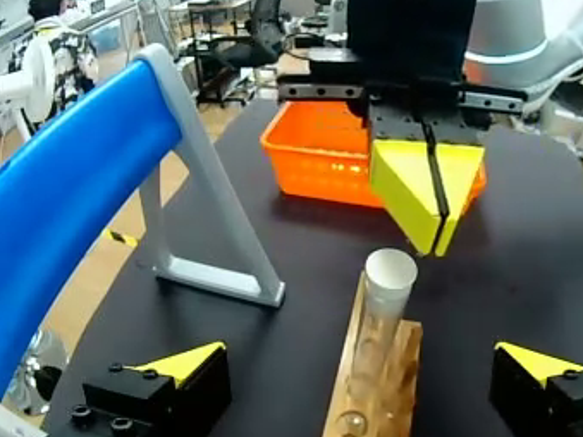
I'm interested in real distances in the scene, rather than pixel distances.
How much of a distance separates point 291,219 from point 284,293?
0.387ft

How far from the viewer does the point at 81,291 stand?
140.8 centimetres

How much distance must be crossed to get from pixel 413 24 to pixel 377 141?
71 mm

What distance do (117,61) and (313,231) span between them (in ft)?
14.189

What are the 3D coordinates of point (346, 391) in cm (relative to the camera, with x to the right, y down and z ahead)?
(3.5, 12.2, 23.5)

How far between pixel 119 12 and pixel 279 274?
330.7cm

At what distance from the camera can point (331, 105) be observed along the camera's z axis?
548mm

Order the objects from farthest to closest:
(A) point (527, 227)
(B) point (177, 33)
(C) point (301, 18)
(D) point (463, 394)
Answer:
(C) point (301, 18) > (B) point (177, 33) > (A) point (527, 227) > (D) point (463, 394)

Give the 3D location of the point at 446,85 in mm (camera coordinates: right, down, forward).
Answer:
(79, -70, 169)

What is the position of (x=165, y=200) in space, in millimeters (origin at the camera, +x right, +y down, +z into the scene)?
(-645, -89, 1790)

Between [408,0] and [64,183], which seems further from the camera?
[64,183]

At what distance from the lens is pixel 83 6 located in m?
2.480

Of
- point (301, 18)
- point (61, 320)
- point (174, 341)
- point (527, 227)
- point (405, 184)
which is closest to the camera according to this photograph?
point (405, 184)

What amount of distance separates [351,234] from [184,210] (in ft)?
0.790

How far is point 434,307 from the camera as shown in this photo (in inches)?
14.53

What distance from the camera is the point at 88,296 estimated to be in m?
1.385

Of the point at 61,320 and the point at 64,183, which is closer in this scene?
the point at 64,183

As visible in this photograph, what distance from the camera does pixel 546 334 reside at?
0.318 meters

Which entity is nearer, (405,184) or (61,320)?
(405,184)

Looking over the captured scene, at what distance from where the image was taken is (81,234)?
0.605 feet

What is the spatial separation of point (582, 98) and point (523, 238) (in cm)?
190.4

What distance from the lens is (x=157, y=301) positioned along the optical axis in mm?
405

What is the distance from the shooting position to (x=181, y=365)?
0.294ft
